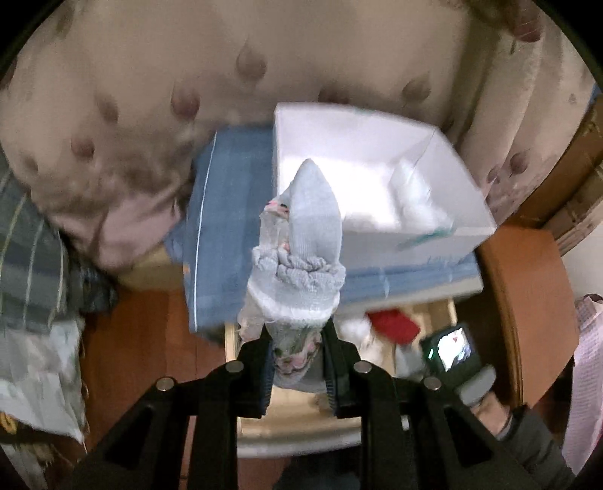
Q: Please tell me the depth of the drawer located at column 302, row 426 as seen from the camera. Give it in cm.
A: 28.1 cm
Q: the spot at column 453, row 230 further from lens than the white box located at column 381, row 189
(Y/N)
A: N
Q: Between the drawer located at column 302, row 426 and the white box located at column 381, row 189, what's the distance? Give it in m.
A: 0.427 m
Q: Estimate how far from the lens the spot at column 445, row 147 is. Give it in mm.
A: 320 mm
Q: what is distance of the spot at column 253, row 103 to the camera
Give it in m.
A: 0.376 m
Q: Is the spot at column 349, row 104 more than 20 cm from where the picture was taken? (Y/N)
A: Y
